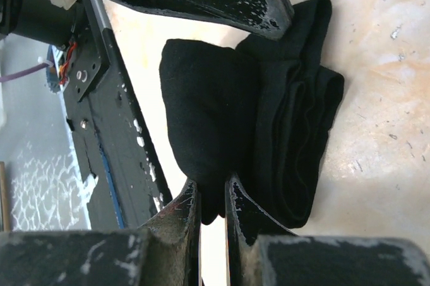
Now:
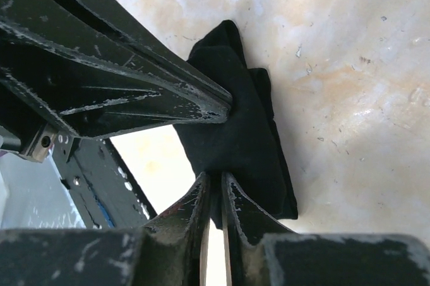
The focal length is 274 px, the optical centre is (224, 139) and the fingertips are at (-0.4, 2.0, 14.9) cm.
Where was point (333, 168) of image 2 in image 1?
[399, 172]
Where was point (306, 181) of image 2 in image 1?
[360, 180]
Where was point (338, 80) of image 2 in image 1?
out of view
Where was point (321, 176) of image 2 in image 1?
[380, 178]
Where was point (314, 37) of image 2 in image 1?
[421, 19]
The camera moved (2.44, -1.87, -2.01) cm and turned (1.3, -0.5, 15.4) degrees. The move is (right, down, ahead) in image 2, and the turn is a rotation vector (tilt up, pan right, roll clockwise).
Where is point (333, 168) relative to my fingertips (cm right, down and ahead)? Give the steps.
Match in image 1: (399, 172)
Lens distortion: small
Without the rotation = (399, 172) rotated by (-1.3, 0.5, -15.4) degrees = (406, 130)
Parallax in x = 406 - 333 = 73 px
Pixels from centre = 406 - 224 = 182 px
Depth = (focal length · move right - pixels from centre · move ahead) / parallax = (274 · 2.44 - 182 · (-2.01)) / 73 = (668.56 - (-365.82)) / 73 = 1034.38 / 73 = 14.2 cm
Right of the camera = (x - centre x) · depth / focal length = (333 - 224) · 14.2 / 274 = 5.6 cm
Down from the camera = (y - centre y) · depth / focal length = (168 - 139) · 14.2 / 274 = 1.5 cm
Offset = (right, down, depth) - fingertips = (5.6, 1.5, 14.2) - (-0.4, 2.0, 14.9) = (6.0, -0.5, -0.7) cm
Between the fingers? no
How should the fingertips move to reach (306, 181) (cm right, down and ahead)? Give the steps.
Match in image 1: (360, 180)
Lens distortion: small
Without the rotation = (360, 180) rotated by (-1.3, 0.5, -15.4) degrees = (370, 148)
Parallax in x = 370 - 306 = 64 px
Pixels from centre = 370 - 224 = 146 px
Depth = (focal length · move right - pixels from centre · move ahead) / parallax = (274 · 2.44 - 146 · (-2.01)) / 64 = (668.56 - (-293.46)) / 64 = 962.02 / 64 = 15.0 cm
Right of the camera = (x - centre x) · depth / focal length = (306 - 224) · 15.0 / 274 = 4.5 cm
Down from the camera = (y - centre y) · depth / focal length = (181 - 139) · 15.0 / 274 = 2.3 cm
Offset = (right, down, depth) - fingertips = (4.5, 2.3, 15.0) - (-0.4, 2.0, 14.9) = (4.9, 0.3, 0.1) cm
Between the fingers? maybe
